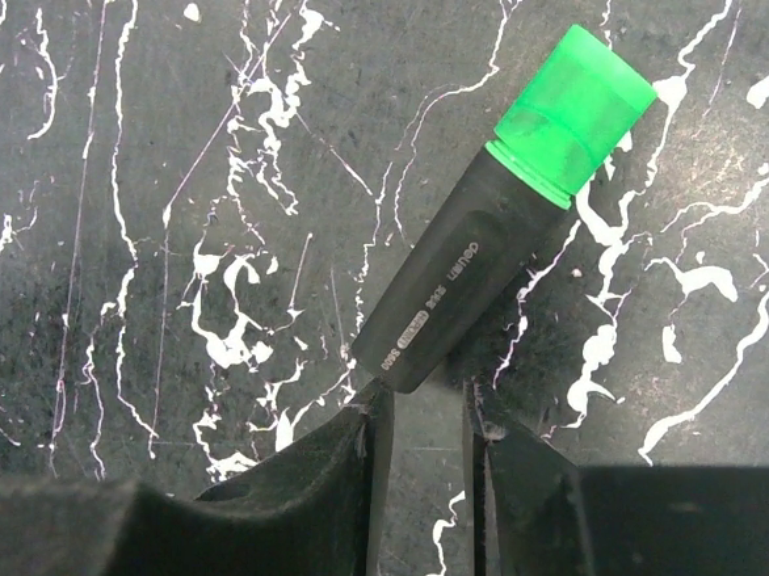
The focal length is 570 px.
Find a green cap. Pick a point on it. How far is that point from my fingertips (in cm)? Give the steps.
Where the fingertips would meet: pixel (424, 388), depth ≈ 14.9 cm
Green cap: pixel (579, 105), depth ≈ 13.2 cm
Forward = object depth - fingertip depth = 13.2 - 14.9 = -1.7 cm
Right of the fingertips ≈ 3.7 cm
Down from the fingertips ≈ -6.8 cm
Distance = √(forward² + right² + down²) = √((-1.7)² + 3.7² + (-6.8)²) = 7.9 cm
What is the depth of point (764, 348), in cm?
15.5
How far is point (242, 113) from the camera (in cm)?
16.7
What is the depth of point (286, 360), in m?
0.190
